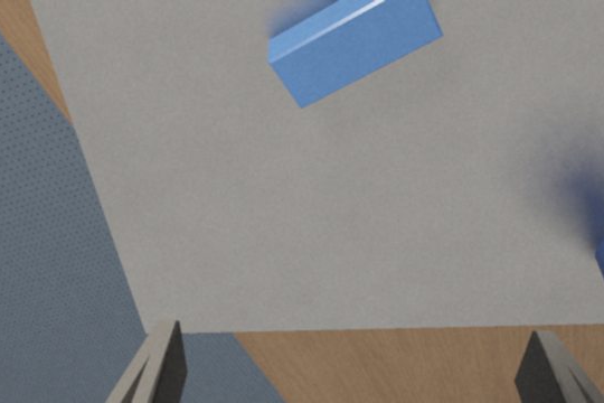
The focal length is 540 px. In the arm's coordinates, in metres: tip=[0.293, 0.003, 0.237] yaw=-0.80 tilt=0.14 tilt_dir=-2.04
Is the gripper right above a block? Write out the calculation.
Block: at (348, 44)
Where the gripper would land: above the picture
Offset right in the picture ≈ 0.015 m
Offset up in the picture ≈ -0.020 m
Picture right, in the arm's axes = (cos(yaw), sin(yaw)) = (cos(-0.80), sin(-0.80)) = (0.697, -0.717)
Picture up, in the arm's axes = (-sin(yaw), cos(yaw)) = (0.717, 0.697)
Move = offset right * picture right + offset up * picture up = 0.015 * (0.697, -0.717) + (-0.020) * (0.717, 0.697) = (-0.004, -0.025) m
New position = tip + move = (0.293, 0.003) + (-0.004, -0.025) = (0.289, -0.022) m
Distance to move = sqrt((-0.004)^2 + (-0.025)^2) = 0.025 m
Lined up (within 0.02 m)? 0.025 >= 0.02, so no
